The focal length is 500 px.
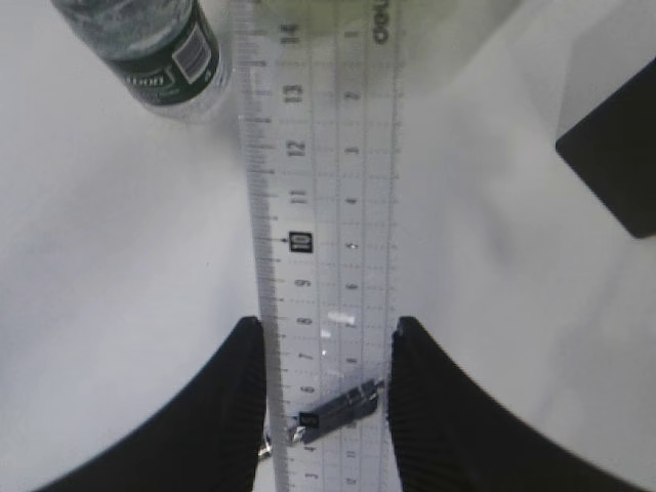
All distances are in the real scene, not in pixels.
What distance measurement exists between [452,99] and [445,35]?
4.4 centimetres

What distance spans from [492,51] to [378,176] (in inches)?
9.94

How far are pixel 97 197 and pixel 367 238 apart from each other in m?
0.260

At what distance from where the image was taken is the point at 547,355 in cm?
28.4

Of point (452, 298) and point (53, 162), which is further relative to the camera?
point (53, 162)

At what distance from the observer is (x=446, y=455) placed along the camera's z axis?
0.072 metres

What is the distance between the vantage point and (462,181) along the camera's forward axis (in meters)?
0.305

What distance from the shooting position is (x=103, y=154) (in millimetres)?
323

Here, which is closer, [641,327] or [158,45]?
[158,45]

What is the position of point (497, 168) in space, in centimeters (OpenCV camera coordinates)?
(10.1, -3.5, 30.5)

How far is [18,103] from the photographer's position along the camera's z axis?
0.333 m

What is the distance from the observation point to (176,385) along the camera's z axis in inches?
11.51

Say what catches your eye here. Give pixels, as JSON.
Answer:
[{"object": "clear ruler", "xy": [323, 185]}]

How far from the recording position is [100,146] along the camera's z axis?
324 millimetres

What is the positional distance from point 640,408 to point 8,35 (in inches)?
17.84

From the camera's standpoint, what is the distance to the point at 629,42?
313mm

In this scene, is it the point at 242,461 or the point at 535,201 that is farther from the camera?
the point at 535,201

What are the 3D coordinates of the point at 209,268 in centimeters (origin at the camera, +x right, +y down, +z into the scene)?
(-7.3, 2.5, 30.4)
